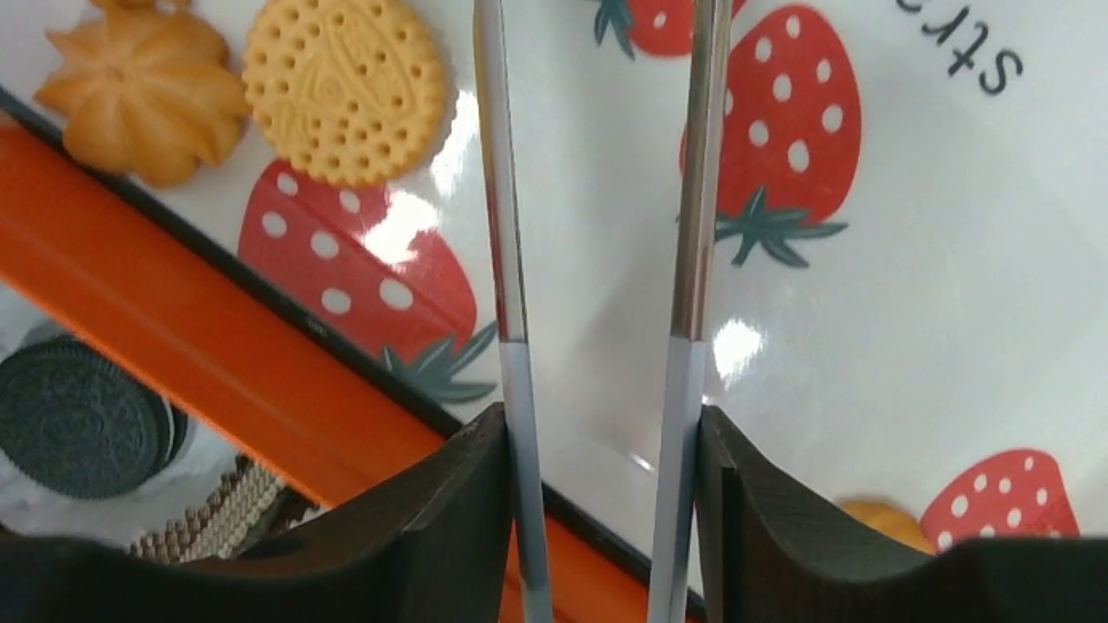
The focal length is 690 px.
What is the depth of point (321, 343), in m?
0.177
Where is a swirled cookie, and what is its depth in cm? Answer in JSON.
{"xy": [143, 88], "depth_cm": 15.8}
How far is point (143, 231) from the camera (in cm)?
16.3
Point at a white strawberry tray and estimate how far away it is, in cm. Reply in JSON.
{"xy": [1020, 128], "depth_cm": 17.5}
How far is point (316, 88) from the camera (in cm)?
16.4
